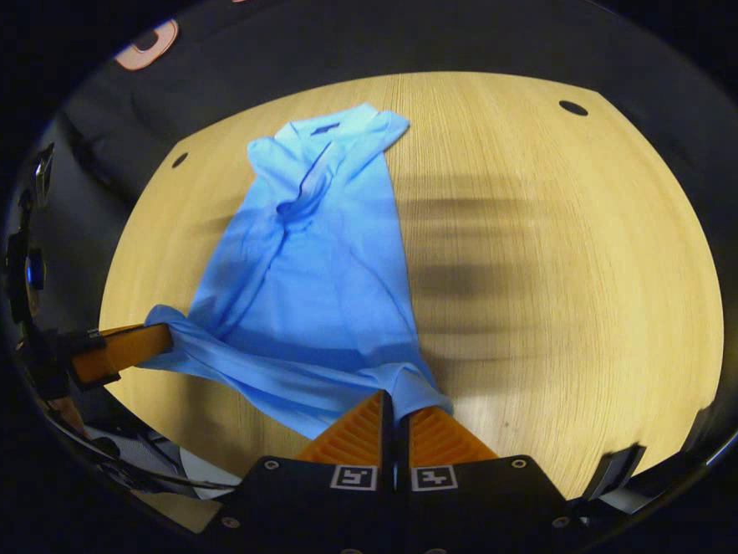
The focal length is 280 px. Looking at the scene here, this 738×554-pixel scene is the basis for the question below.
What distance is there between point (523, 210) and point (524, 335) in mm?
132

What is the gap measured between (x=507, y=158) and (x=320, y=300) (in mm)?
262

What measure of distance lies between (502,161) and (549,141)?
0.098 m

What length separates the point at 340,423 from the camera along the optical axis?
4.15 inches

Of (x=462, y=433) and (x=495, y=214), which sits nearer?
(x=462, y=433)

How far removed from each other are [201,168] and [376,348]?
516 mm

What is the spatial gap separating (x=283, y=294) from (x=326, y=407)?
120 mm

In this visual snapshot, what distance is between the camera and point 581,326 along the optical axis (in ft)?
0.526

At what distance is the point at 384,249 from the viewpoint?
230 mm

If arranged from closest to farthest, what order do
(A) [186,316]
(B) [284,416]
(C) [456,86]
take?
(B) [284,416] < (A) [186,316] < (C) [456,86]

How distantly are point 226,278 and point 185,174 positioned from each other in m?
0.399

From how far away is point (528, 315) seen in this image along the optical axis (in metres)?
0.178

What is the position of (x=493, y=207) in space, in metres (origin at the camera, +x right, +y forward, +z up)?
(0.115, 0.223, 0.074)

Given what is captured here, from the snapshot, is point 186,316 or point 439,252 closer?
point 439,252

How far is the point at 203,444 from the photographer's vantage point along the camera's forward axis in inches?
7.83

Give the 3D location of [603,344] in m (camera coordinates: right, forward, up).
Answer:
(0.189, 0.148, -0.062)

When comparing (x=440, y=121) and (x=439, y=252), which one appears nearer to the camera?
(x=439, y=252)

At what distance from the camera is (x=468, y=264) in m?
0.209

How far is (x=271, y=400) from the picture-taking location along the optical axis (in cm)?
18.0

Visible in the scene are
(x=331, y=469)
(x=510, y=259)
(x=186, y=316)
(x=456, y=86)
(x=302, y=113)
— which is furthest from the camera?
(x=302, y=113)

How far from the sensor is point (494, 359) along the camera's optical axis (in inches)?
6.84

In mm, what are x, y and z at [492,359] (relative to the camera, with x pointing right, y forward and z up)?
(90, 174, -69)

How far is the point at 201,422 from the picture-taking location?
0.690ft
